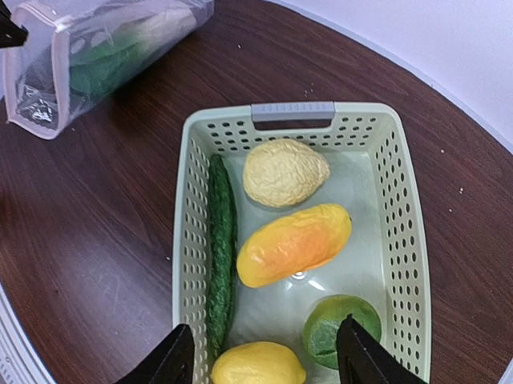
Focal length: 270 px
Q1. Determine the vector, in inches, from the camera's origin to the orange-yellow mango, with components along x forward, y left, z up.
A1. (9.1, -1.4, -1.8)

Q2. Assuming the axes x forward, y left, z up, what is the location of the green vegetable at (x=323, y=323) in inches relative to the camera?
A2. (8.3, -2.1, -4.5)

Q3. Give the vector from the gripper fingertips to the dark green cucumber in inches, in the camera frame with x forward, y left, z up.
A3. (7.4, 1.6, 1.7)

